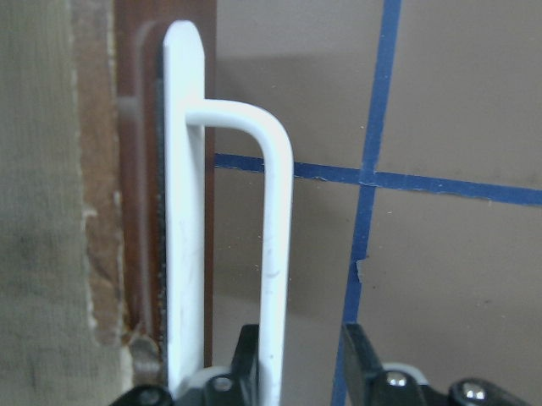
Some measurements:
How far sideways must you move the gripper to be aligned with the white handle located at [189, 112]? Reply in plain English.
With respect to the gripper tips, the lateral displacement of the white handle located at [189, 112] is 4 cm to the left.
